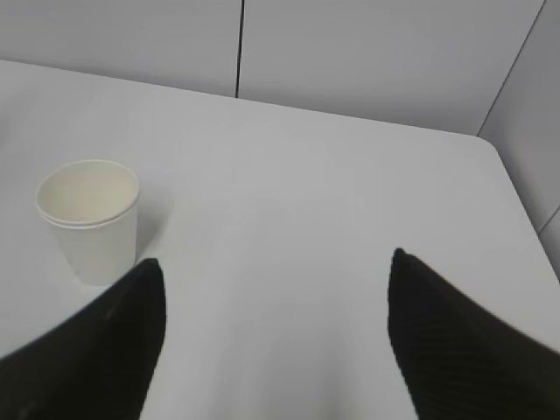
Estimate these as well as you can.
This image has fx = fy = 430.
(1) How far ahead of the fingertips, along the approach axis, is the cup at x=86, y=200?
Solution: 22.5 cm
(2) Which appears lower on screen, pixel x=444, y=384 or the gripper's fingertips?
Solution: pixel x=444, y=384
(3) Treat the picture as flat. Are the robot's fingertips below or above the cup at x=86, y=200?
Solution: below
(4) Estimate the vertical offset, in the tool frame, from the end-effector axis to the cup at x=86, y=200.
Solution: down by 7.8 cm
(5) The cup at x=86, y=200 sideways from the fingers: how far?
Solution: left by 15.3 cm
